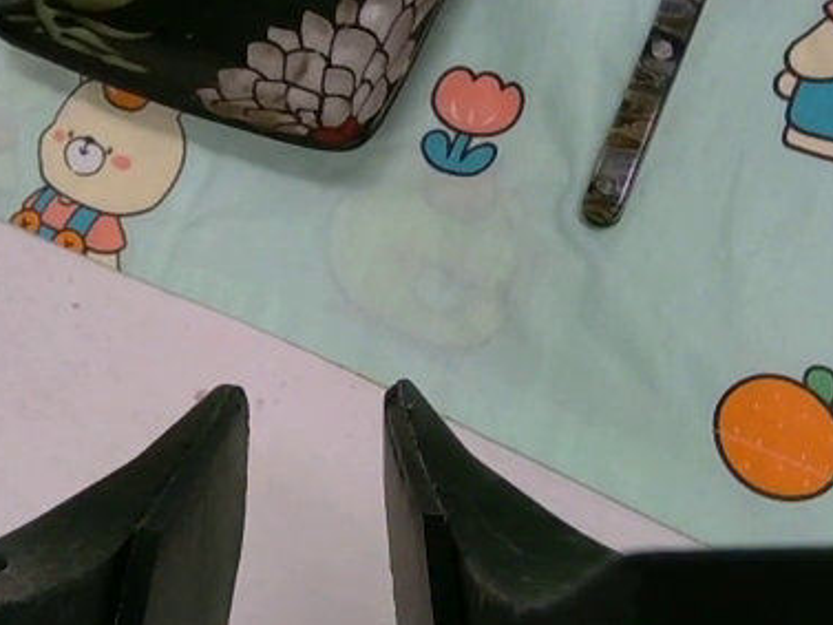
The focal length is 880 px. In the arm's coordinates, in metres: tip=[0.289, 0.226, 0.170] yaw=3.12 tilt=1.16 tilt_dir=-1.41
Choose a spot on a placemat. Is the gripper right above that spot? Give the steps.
Placemat: pixel (794, 350)
Going straight down, the gripper lands at: (501, 450)
Offset right in the picture ≈ 0.086 m
Offset up in the picture ≈ 0.025 m
Picture right, in the arm's axes = (cos(yaw), sin(yaw)) = (cos(3.12), sin(3.12)) = (-1.000, 0.022)
Picture up, in the arm's axes = (-sin(yaw), cos(yaw)) = (-0.022, -1.000)
Move = offset right × picture right + offset up × picture up = 0.086 × (-1.000, 0.022) + 0.025 × (-0.022, -1.000) = (-0.087, -0.023) m
New position = tip + move = (0.289, 0.226) + (-0.087, -0.023) = (0.202, 0.203) m
Length of the move = √((-0.087)² + (-0.023)²) = 0.090 m
Lined up (within 0.02 m)? 0.090 ≥ 0.02, so no
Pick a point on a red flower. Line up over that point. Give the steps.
Red flower: pixel (476, 104)
Going straight down, the gripper lands at: (501, 450)
Offset right in the picture ≈ 0.000 m
Offset up in the picture ≈ 0.115 m
Picture right, in the arm's axes = (cos(yaw), sin(yaw)) = (cos(3.12), sin(3.12)) = (-1.000, 0.022)
Picture up, in the arm's axes = (-sin(yaw), cos(yaw)) = (-0.022, -1.000)
Move = offset right × picture right + offset up × picture up = 0.000 × (-1.000, 0.022) + 0.115 × (-0.022, -1.000) = (-0.003, -0.115) m
New position = tip + move = (0.289, 0.226) + (-0.003, -0.115) = (0.286, 0.111) m
Length of the move = √((-0.003)² + (-0.115)²) = 0.115 m
Lined up before the move (within 0.02 m)? 0.115 ≥ 0.02, so no
